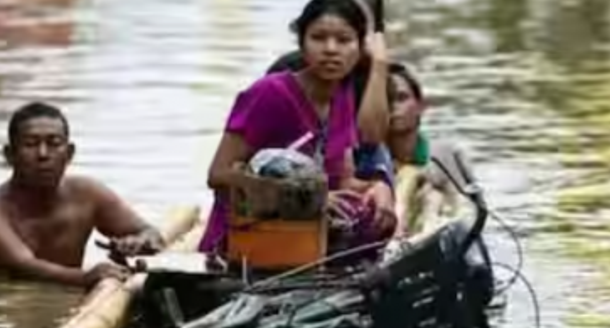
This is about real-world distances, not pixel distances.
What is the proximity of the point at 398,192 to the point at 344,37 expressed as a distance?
4.40 m

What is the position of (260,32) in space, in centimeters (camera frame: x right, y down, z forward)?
(-32, -94, 4180)

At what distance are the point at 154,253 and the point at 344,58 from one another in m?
2.16

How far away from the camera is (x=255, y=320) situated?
56.4ft

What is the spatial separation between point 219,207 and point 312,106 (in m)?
0.50

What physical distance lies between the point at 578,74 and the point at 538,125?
15.5ft

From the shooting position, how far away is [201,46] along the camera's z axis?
131 feet

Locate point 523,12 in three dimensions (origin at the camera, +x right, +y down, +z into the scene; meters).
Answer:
(1.67, -1.16, 44.95)

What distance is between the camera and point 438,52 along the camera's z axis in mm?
39223

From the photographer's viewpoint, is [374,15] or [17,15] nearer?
[374,15]

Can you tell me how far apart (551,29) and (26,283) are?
2008 cm

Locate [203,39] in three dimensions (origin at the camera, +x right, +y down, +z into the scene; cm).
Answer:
(-71, -87, 4080)

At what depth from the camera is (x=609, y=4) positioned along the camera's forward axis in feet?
150

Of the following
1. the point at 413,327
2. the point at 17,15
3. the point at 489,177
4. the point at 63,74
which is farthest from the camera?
the point at 17,15

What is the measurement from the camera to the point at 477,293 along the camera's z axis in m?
16.6

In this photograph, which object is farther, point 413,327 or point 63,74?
point 63,74

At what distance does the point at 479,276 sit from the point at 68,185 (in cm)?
662

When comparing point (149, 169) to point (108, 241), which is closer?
point (108, 241)

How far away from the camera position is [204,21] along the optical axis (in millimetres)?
43242

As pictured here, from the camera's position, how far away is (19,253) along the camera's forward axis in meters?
22.7

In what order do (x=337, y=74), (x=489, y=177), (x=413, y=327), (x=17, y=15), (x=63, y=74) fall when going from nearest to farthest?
(x=413, y=327)
(x=337, y=74)
(x=489, y=177)
(x=63, y=74)
(x=17, y=15)

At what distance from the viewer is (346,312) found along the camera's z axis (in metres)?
17.1

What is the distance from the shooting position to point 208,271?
18863 millimetres
